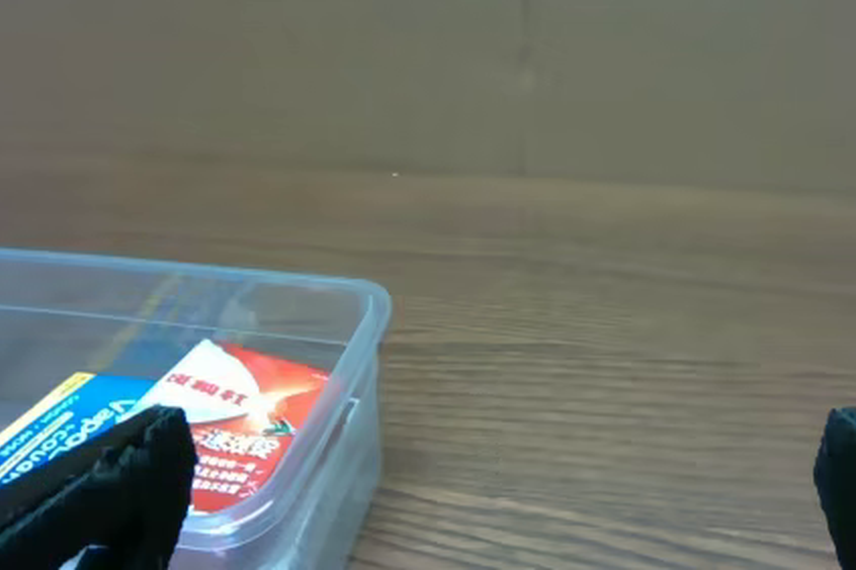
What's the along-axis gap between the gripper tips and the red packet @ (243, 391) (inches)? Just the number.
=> 5.4
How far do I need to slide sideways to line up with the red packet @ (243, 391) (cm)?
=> 10.3 to the left
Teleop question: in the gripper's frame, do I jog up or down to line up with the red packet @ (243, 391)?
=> down
